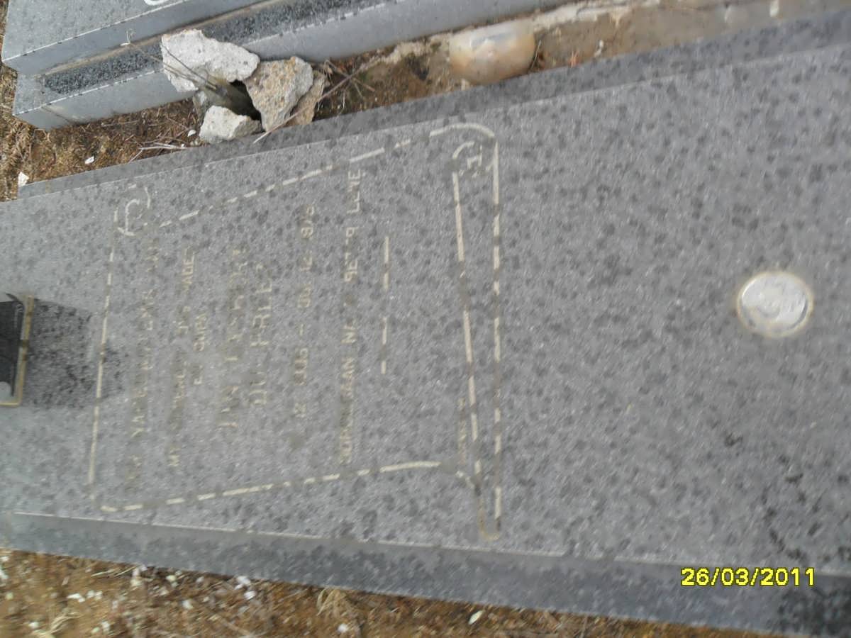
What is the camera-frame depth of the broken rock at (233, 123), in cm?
165.7
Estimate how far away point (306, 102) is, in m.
1.567
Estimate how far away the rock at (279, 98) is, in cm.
158.6
